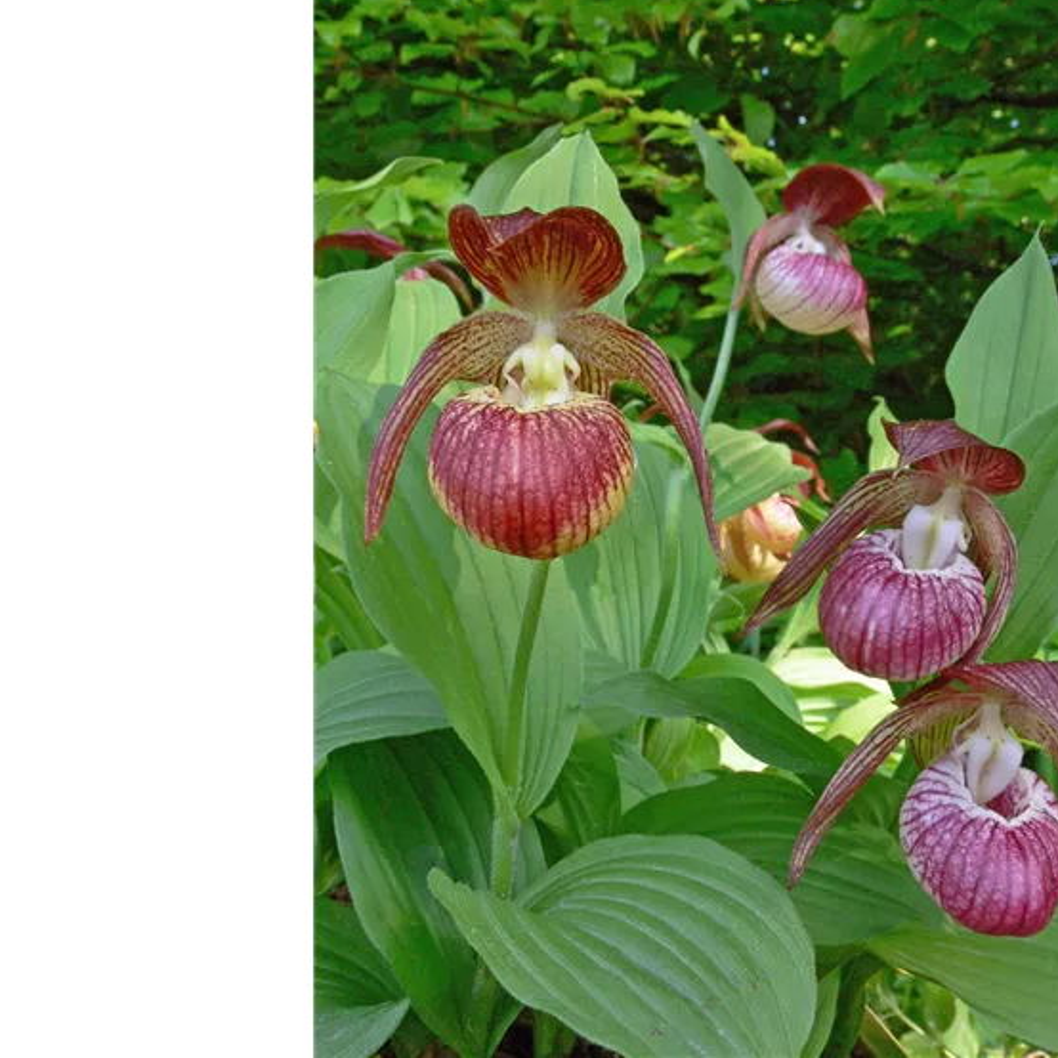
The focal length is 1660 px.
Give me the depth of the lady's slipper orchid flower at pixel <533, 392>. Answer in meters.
About 0.441 meters
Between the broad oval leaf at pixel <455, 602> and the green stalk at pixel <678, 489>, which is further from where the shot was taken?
The green stalk
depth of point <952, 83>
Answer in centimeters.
About 67.1 centimeters
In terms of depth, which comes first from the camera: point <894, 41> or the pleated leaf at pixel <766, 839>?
The pleated leaf at pixel <766, 839>
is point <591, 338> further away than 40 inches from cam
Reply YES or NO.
NO
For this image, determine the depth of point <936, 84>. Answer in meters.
About 0.664 meters
